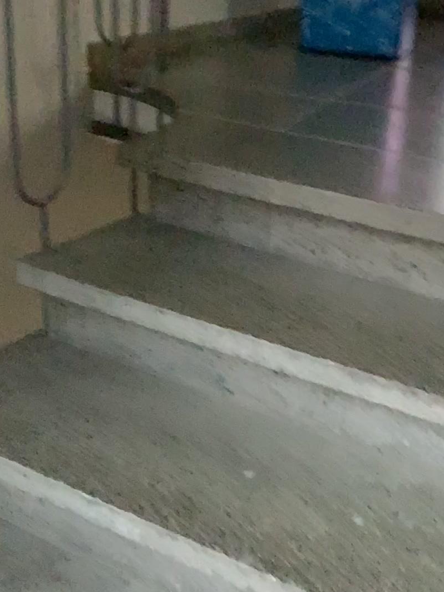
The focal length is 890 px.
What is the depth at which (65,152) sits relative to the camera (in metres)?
2.59

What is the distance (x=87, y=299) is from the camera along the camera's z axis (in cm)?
157

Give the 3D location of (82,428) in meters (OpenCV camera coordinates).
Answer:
(-0.23, 0.22, 1.47)

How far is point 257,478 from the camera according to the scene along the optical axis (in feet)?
4.43

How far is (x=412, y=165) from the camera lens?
181 cm

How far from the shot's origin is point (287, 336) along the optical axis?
1.43 m

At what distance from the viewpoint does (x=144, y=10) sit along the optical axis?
109 inches

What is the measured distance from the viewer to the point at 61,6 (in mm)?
2429

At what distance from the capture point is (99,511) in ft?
4.26

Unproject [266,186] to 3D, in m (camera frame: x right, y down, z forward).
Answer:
(0.09, -0.21, 1.72)

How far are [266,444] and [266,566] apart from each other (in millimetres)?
274

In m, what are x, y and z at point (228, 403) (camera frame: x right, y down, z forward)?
(0.01, 0.18, 1.53)

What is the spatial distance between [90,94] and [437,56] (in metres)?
1.47

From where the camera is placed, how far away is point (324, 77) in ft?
8.82
